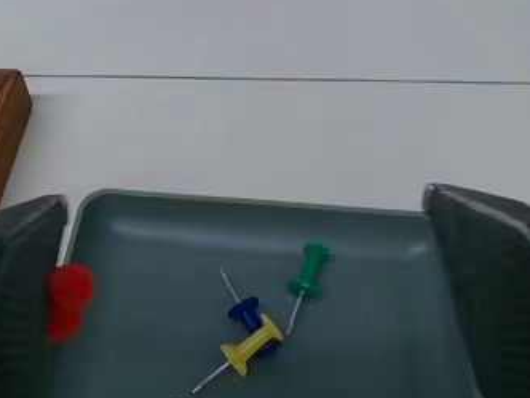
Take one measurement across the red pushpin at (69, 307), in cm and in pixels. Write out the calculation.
Actual size ~ 1.1 cm
Endpoints: (69, 338), (71, 263)
Apparent size = sqrt((71 - 69)**2 + (338 - 263)**2) = 75 px
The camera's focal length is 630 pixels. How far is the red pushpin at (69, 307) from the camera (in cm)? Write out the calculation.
Distance = focal length * actual size / apparent size = 630 * 1.1 / 75 = 9.2 cm
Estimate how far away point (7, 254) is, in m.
0.073
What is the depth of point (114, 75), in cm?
21.2
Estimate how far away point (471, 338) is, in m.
0.086
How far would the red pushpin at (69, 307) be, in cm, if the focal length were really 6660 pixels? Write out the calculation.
Distance = focal length * actual size / apparent size = 6660 * 1.1 / 75 = 97.7 cm
